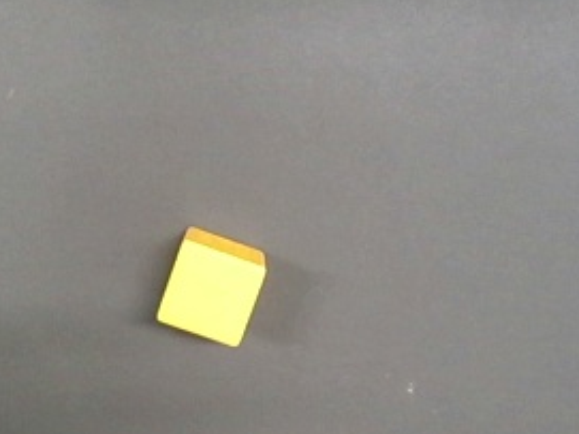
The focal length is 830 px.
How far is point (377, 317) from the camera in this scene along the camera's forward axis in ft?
1.74

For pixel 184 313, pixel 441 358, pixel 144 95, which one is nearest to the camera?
pixel 184 313

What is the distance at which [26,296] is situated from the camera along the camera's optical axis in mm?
511

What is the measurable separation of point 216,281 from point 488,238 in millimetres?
177

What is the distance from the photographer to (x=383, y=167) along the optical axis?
517mm

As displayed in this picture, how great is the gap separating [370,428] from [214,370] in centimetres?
10.9

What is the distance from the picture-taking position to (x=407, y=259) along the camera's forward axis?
1.726ft

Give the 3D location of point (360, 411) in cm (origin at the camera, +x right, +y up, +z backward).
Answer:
(4.5, -12.7, -53.8)

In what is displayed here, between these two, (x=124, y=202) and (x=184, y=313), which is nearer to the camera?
(x=184, y=313)

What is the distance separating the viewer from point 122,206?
50.8 cm

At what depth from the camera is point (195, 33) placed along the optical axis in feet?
1.64

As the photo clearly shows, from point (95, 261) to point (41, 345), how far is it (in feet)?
0.21

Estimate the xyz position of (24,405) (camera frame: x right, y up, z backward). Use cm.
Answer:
(-17.2, -12.2, -52.0)

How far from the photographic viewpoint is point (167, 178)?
20.01 inches

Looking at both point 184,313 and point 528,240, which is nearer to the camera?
point 184,313

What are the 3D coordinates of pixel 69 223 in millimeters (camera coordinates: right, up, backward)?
(-137, -4, -507)

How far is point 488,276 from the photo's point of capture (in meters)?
0.53

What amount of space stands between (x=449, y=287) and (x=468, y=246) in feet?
0.09

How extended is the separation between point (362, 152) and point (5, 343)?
0.838 ft

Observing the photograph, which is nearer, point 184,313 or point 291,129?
point 184,313

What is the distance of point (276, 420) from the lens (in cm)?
53.4

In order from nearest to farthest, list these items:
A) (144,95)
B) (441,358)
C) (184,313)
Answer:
(184,313) → (144,95) → (441,358)

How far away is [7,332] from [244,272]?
0.17 meters
